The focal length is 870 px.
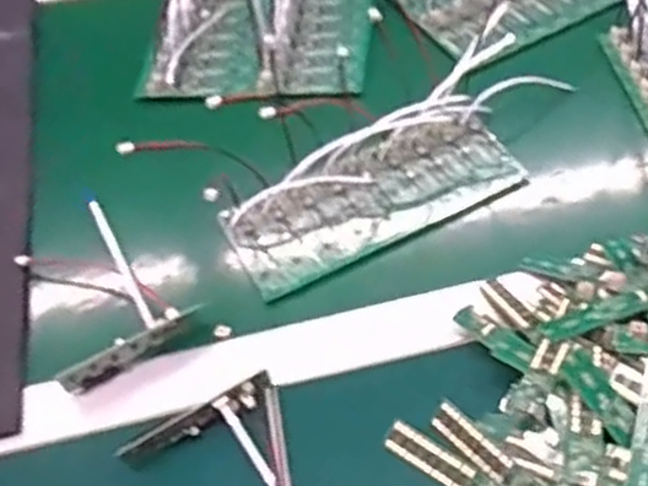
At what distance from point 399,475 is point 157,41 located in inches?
15.85

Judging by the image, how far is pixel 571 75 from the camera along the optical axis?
0.641 m

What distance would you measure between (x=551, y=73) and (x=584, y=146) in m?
0.065

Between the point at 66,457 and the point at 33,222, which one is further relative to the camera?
the point at 33,222

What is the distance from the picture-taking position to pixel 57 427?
537mm

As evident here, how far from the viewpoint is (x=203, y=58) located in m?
0.715

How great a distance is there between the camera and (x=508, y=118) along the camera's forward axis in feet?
2.087

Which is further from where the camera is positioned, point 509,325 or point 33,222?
point 33,222

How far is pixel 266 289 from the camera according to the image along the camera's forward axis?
1.859 ft

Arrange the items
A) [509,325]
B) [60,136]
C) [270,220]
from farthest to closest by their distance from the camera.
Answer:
[60,136]
[270,220]
[509,325]

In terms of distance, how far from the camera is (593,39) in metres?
0.655

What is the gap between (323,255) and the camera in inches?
22.88

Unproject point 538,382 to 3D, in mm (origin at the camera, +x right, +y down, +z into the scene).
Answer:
(115, 75, 449)

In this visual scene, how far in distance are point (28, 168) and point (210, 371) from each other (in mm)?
230

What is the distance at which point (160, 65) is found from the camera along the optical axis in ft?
2.291

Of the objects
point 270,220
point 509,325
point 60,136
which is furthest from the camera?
point 60,136

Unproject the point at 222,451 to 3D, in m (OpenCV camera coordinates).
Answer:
(-0.052, 0.115, 0.491)

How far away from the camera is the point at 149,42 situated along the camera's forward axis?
0.712 m

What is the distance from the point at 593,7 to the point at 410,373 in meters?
0.364

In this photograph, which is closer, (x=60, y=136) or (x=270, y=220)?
(x=270, y=220)

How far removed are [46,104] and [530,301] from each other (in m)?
0.412

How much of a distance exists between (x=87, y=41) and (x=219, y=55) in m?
0.099

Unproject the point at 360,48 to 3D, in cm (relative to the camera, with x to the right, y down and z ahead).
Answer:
(3.3, -15.3, 69.9)
